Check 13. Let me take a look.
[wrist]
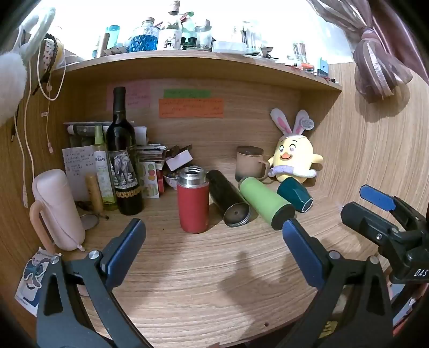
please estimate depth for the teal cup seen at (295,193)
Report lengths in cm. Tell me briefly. Its depth is about 38.6 centimetres.
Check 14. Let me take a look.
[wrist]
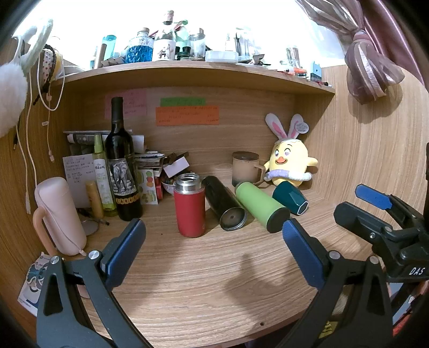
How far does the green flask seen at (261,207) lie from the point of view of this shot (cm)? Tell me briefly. Depth: 35.1 centimetres.
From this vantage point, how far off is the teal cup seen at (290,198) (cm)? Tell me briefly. Close to 39.5 centimetres.
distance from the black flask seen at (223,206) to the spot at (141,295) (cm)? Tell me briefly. Roughly 24.2 centimetres.
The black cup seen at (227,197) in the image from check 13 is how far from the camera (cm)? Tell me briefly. Roughly 35.6 centimetres.
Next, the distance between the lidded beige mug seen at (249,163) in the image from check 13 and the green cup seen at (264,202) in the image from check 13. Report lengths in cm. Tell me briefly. Roughly 18.6 centimetres in a straight line.
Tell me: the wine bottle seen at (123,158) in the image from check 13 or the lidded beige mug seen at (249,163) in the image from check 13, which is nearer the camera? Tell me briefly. It looks like the wine bottle is nearer.
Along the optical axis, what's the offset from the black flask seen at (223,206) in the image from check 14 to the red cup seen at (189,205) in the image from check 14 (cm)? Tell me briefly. I'd say -5.0 centimetres.
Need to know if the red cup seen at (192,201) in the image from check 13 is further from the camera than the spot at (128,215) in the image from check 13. No.
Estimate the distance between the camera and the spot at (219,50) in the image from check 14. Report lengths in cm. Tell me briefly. Approximately 25.4 centimetres.
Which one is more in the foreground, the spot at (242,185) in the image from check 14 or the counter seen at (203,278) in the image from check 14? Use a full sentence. The counter seen at (203,278) in the image from check 14 is closer.
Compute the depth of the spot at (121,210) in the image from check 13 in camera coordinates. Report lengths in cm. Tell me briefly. I'd say 35.0 centimetres.
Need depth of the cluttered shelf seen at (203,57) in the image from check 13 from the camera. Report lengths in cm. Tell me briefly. 25.4 centimetres or so.
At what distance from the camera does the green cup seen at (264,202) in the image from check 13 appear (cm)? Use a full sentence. The green cup seen at (264,202) in the image from check 13 sits about 34.9 centimetres away.
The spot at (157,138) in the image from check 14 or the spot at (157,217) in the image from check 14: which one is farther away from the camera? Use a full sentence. The spot at (157,138) in the image from check 14 is further away.
